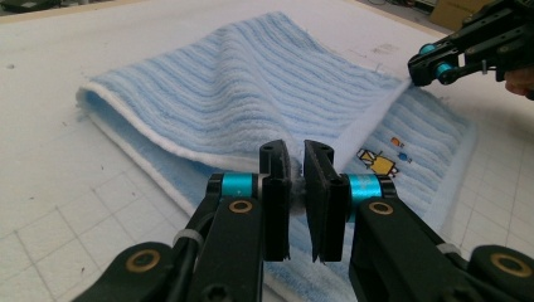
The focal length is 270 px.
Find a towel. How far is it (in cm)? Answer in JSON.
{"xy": [258, 58], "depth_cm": 28.5}
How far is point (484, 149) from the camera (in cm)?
25.2
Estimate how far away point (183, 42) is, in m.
0.316
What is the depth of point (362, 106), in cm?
26.1
